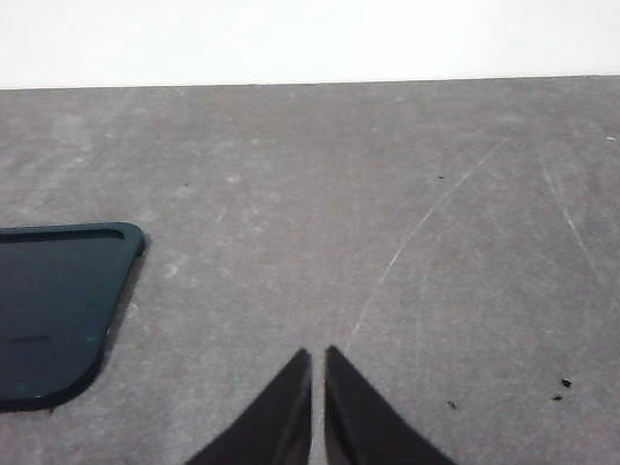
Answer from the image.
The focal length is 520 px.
Point to a dark plate, then give the depth in centimeters. Answer "can't see it" if you can't see it.
(20, 313), 30.7 centimetres
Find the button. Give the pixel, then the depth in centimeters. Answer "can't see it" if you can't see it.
can't see it
Which is further off, the spot at pixel (283, 152) or the spot at pixel (229, 225)?
the spot at pixel (283, 152)
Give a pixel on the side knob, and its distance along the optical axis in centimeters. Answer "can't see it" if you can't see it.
can't see it
